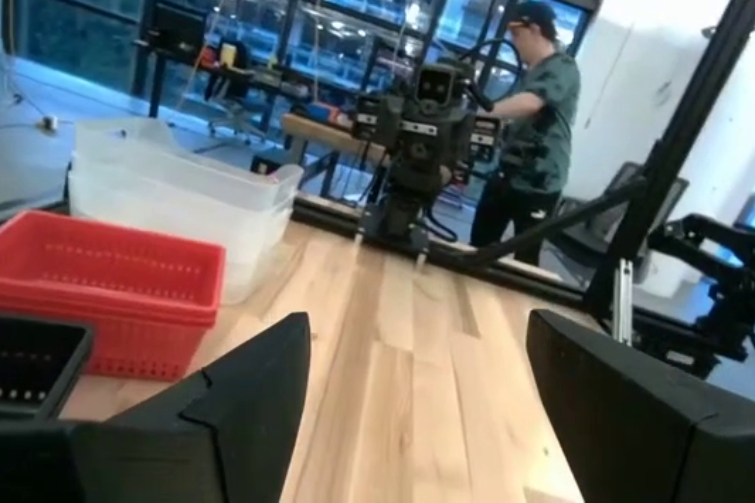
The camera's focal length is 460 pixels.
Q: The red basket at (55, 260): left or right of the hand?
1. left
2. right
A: 1
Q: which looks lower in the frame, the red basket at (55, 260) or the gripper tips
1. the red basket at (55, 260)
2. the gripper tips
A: 2
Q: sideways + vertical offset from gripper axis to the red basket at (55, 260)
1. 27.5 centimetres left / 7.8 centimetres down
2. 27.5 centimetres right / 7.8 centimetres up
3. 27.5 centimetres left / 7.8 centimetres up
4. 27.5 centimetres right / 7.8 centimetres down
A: 1
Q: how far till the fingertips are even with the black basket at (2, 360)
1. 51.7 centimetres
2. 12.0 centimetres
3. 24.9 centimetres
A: 2
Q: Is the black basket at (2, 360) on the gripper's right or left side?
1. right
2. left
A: 2
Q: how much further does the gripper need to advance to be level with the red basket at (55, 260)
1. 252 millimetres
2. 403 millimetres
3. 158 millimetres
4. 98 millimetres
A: 1
